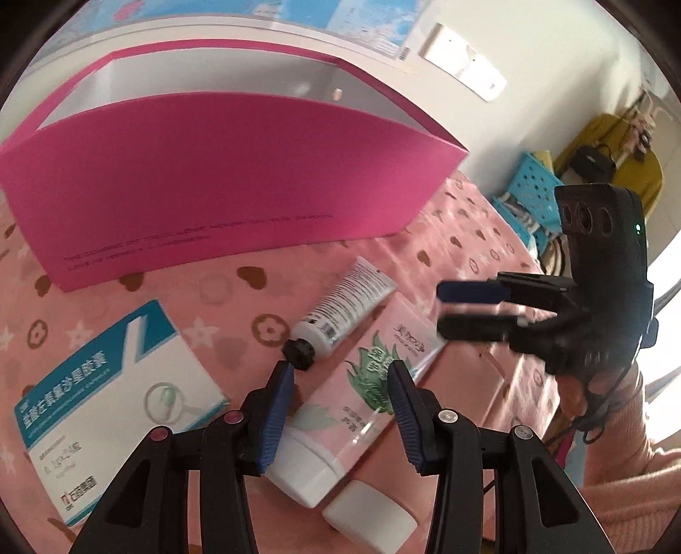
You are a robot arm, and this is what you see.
If you measured straight from point (396, 281) to point (546, 251) with a ruler, what would you get (m)?
Approximately 1.115 m.
Is it the case that point (404, 464) lies farther from the camera than point (482, 365)?
No.
depth from camera for point (442, 366)
(Unit: m)
Approximately 0.168 m.
How far off is point (546, 251) from whoever took this picture (m)?
Approximately 0.884 m.
Please identify which of point (474, 212) and point (521, 317) is nearest the camera.
Point (521, 317).
What's the range from the camera to point (396, 281) (m)?
Approximately 0.204 m.
